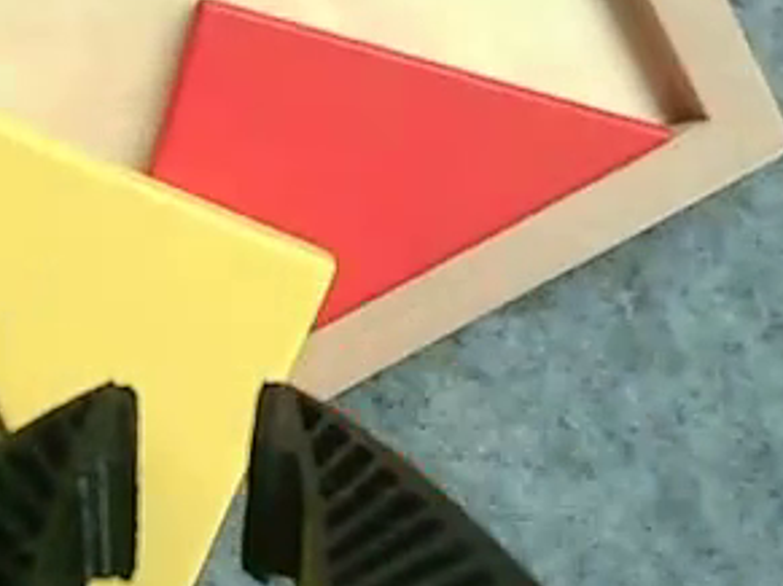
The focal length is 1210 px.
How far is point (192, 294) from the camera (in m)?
0.160
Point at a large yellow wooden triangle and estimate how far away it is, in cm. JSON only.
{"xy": [84, 272], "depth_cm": 16.1}
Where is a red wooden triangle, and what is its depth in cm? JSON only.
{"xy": [394, 159], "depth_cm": 16.4}
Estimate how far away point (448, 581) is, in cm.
9.7
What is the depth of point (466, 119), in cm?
16.4
